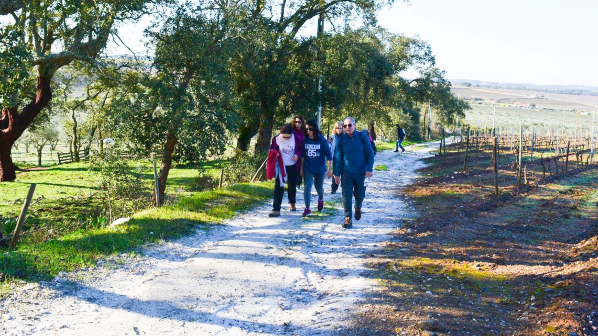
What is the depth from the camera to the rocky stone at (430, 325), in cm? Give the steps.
Edges: (417, 325), (442, 325)
Physical span parallel to the image plane ≈ 23.0 cm
Apparent span = 442 − 417 = 25 px
Focal length ≈ 500 px
Distance = focal length × physical span / apparent span = 500 × 23.0 / 25 = 460.0 cm
